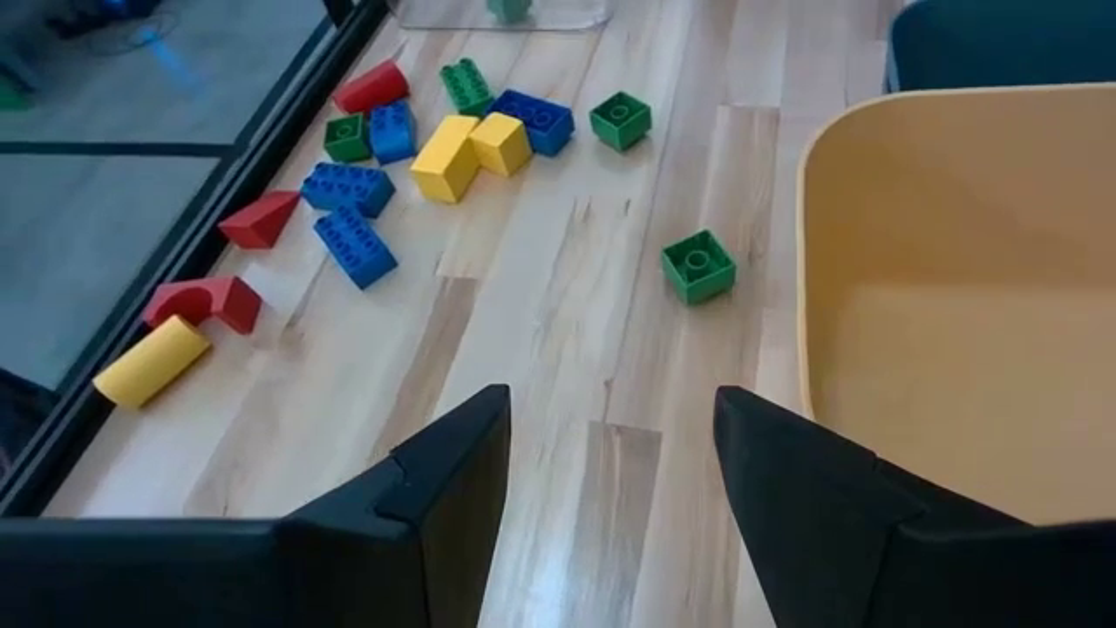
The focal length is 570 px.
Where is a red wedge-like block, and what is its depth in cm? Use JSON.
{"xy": [222, 297], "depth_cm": 36.6}
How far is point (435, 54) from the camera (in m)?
0.53
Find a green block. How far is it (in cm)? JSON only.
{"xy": [700, 267], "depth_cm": 31.8}
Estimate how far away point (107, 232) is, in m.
1.92
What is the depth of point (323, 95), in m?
0.52
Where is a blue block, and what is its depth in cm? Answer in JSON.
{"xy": [548, 119], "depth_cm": 41.6}
